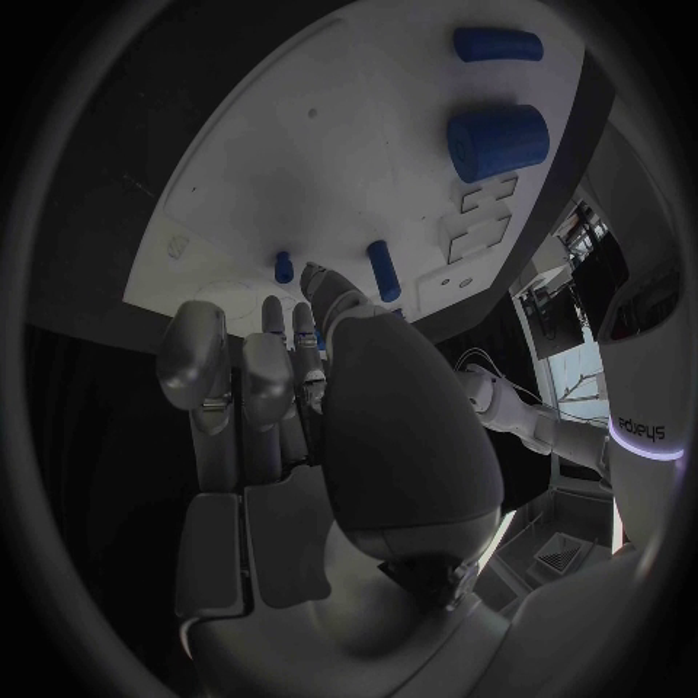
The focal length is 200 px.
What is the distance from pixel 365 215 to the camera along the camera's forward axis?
0.115m

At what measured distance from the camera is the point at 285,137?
0.204 ft

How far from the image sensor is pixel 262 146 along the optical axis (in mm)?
62

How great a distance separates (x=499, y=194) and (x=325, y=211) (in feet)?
0.469

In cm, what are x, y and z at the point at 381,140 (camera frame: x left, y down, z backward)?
(-1.8, -8.1, -7.4)

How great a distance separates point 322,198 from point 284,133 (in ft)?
0.124

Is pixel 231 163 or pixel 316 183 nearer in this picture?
pixel 231 163

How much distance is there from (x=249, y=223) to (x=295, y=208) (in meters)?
0.027

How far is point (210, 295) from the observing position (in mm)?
146

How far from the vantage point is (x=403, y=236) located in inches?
6.20

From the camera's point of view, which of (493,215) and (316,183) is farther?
(493,215)

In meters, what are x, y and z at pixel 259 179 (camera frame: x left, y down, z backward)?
(0.040, -0.064, -0.074)

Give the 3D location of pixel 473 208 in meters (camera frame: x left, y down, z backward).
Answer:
(-0.104, -0.090, -0.123)

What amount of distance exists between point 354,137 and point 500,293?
507 millimetres

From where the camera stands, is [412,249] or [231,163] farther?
[412,249]

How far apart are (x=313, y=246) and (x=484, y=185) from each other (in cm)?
13.5

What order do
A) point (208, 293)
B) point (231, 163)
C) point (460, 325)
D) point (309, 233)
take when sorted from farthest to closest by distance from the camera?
point (460, 325)
point (208, 293)
point (309, 233)
point (231, 163)

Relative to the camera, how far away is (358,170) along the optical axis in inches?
3.40

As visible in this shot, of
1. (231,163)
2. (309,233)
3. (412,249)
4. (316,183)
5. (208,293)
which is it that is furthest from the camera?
(412,249)

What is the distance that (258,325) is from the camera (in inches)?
8.67

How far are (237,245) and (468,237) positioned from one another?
18.4cm

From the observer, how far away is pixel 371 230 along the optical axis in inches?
5.01

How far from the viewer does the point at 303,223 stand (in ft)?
0.350
